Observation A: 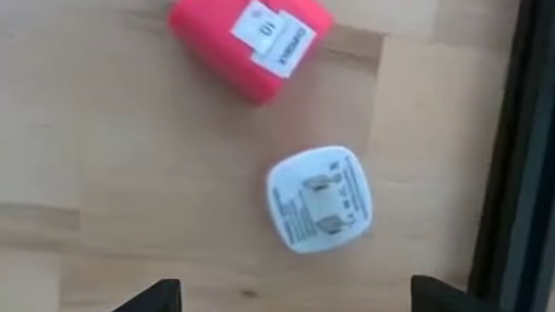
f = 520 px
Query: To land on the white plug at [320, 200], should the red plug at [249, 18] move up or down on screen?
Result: down
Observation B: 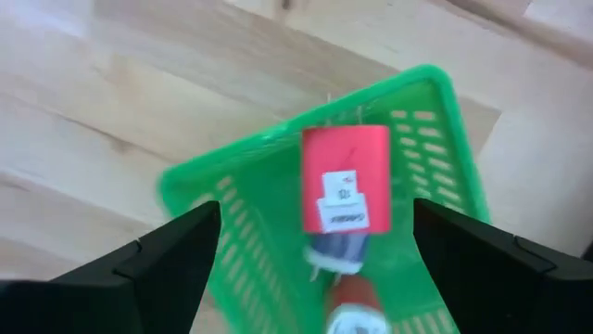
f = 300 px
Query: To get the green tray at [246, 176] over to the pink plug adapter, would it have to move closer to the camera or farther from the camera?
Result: closer
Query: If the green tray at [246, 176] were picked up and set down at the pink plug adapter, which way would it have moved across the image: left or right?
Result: right
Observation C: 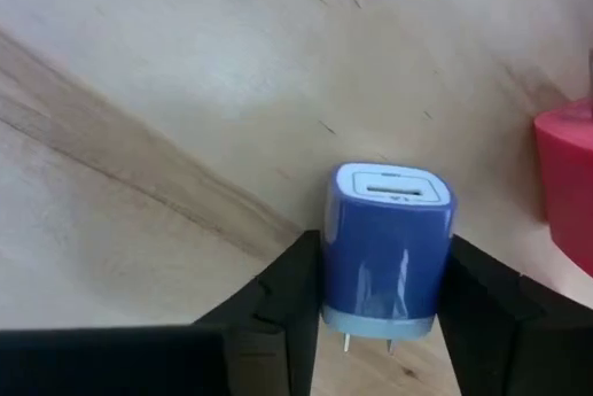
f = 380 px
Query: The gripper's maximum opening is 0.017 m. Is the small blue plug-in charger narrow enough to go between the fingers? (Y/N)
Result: N
